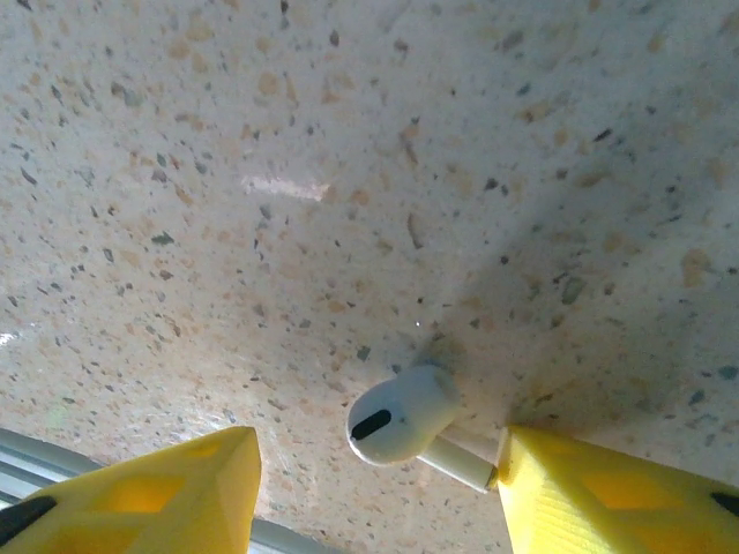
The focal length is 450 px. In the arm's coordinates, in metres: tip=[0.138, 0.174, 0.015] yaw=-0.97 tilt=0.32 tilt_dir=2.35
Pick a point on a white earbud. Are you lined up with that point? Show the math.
White earbud: pixel (396, 420)
Going straight down, the gripper lands at: (377, 449)
Offset right in the picture ≈ 0.004 m
Offset up in the picture ≈ 0.013 m
Picture right, in the arm's axes = (cos(yaw), sin(yaw)) = (cos(-0.97), sin(-0.97)) = (0.565, -0.825)
Picture up, in the arm's axes = (-sin(yaw), cos(yaw)) = (0.825, 0.565)
Move = offset right × picture right + offset up × picture up = 0.004 × (0.565, -0.825) + 0.013 × (0.825, 0.565) = (0.013, 0.004) m
Target = tip + move = (0.138, 0.174) + (0.013, 0.004) = (0.151, 0.178) m
Distance to move = √(0.013² + 0.004²) = 0.014 m
Lined up (within 0.02 m)? 0.014 < 0.02, so yes
